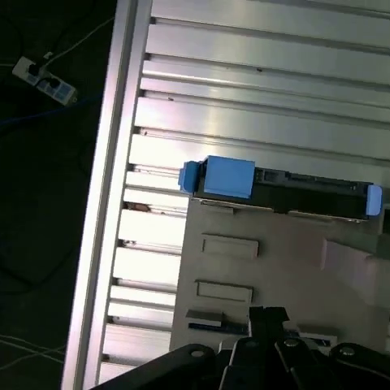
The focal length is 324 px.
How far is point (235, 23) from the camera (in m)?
0.342
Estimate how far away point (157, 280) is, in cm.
33.3
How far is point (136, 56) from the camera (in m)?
0.340
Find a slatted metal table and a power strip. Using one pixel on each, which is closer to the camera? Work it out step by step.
Slatted metal table: pixel (311, 90), depth ≈ 34.1 cm
Power strip: pixel (43, 80), depth ≈ 112.9 cm
Compare the depths: 34.1 < 112.9
Closer to the camera: slatted metal table
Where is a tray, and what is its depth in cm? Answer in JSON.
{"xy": [287, 269], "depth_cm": 32.4}
